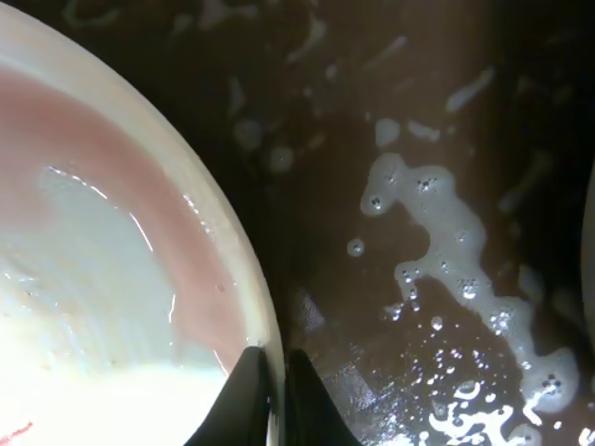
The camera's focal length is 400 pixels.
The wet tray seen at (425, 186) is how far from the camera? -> 9.7 centimetres
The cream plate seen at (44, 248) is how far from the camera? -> 10.2 centimetres
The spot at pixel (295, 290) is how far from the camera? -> 10.1 centimetres
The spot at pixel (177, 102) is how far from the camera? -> 9.3 centimetres
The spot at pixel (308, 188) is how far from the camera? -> 9.7 centimetres
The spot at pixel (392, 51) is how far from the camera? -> 9.2 centimetres
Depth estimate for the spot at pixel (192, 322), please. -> 10.4 centimetres
